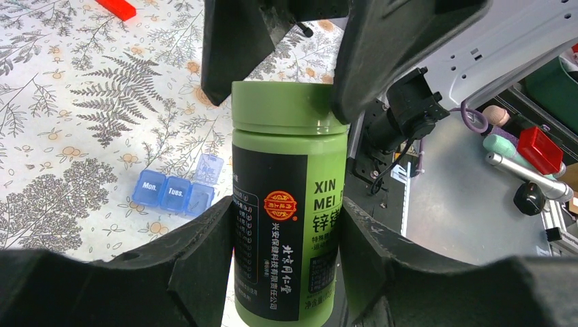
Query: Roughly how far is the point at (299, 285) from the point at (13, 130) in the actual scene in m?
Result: 0.375 m
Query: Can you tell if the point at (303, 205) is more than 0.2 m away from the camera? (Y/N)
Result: N
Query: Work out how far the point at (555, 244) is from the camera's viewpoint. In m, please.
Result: 0.635 m
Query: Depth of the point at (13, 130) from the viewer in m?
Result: 0.318 m
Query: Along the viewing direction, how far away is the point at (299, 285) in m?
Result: 0.121 m
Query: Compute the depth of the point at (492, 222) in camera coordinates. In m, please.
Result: 0.589 m
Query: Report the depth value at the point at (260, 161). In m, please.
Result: 0.110 m
